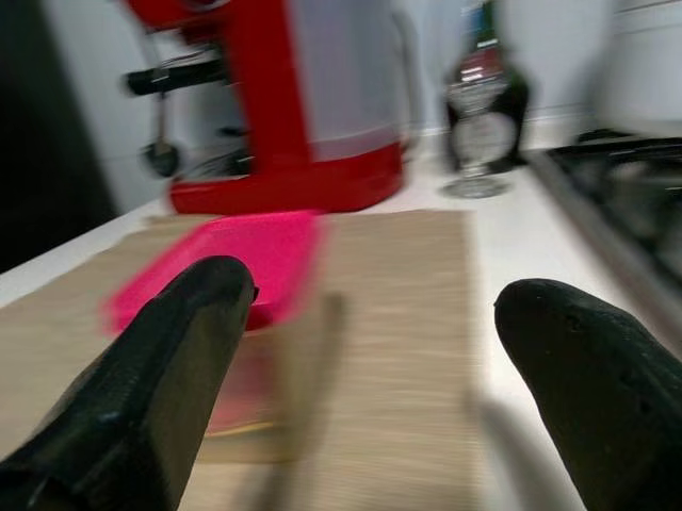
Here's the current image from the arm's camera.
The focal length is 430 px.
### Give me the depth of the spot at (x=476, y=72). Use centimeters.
41.2 cm

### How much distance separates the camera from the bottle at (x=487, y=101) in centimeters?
40.5 cm

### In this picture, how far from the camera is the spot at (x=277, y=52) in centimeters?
37.7 cm

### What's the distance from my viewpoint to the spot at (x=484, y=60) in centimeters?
42.3 cm

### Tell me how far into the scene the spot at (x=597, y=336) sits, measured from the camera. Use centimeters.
7.0 cm

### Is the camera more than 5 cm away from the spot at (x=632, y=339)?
Yes

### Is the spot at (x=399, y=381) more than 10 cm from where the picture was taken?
Yes

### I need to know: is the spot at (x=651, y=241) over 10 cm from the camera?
Yes

